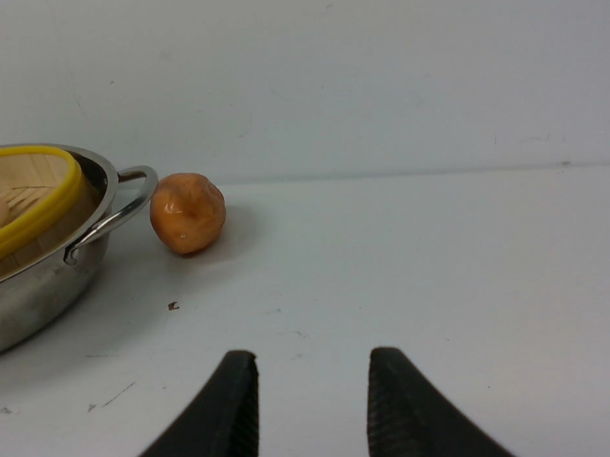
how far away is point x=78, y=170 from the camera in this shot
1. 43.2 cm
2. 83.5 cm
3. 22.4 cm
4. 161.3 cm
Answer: 1
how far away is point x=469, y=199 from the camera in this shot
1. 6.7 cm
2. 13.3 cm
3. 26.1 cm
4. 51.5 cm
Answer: 4
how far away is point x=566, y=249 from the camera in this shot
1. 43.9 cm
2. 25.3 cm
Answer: 1
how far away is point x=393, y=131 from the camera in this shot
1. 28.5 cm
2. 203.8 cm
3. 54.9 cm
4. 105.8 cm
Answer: 3
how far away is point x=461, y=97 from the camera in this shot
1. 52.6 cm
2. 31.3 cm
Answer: 1
